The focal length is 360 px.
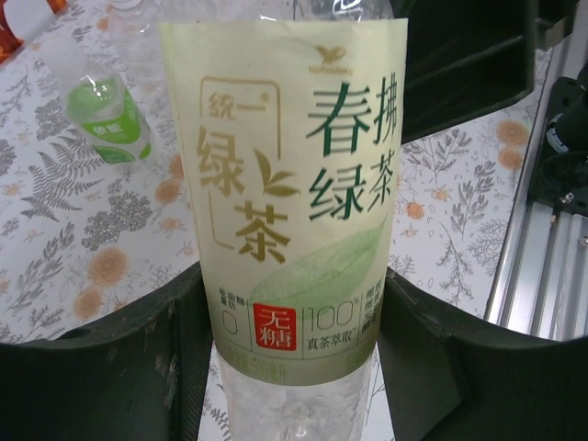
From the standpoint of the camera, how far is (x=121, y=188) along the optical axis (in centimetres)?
42.9

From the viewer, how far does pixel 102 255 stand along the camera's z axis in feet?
1.29

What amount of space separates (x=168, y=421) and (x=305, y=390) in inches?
1.71

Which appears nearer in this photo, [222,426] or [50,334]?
[222,426]

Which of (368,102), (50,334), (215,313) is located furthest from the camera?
(50,334)

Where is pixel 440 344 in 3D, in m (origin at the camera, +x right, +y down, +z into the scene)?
(0.032, 0.026, 0.076)

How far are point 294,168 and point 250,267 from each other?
29 mm

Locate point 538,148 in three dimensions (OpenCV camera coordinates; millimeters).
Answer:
(305, -90, 438)

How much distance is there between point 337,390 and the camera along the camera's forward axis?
0.392 ft

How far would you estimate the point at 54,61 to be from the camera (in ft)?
0.99

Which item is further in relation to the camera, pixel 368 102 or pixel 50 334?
pixel 50 334

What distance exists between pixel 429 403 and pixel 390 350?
0.03m

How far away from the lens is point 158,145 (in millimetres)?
453

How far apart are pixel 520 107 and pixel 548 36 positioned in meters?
0.42

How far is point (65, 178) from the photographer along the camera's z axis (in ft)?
1.43

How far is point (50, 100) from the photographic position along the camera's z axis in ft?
1.60

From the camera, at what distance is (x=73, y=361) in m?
0.05

